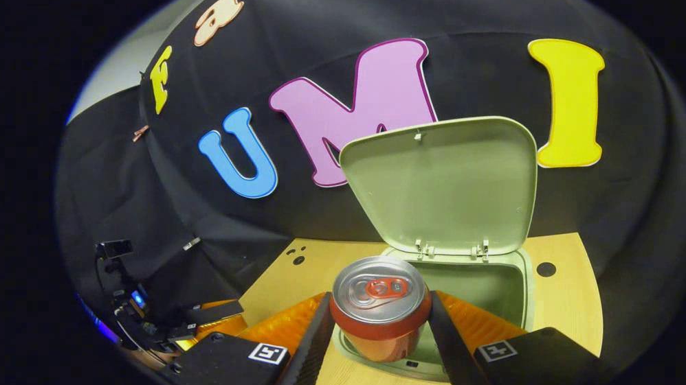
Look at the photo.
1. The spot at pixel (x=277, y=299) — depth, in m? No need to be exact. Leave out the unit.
0.66
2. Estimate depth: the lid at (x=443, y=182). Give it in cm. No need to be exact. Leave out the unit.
20
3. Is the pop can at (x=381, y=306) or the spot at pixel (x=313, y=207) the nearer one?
pop can at (x=381, y=306)
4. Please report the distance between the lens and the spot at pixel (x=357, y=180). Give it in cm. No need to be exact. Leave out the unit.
25
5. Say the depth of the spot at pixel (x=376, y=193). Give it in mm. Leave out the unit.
252
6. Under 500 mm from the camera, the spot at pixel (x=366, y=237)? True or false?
False
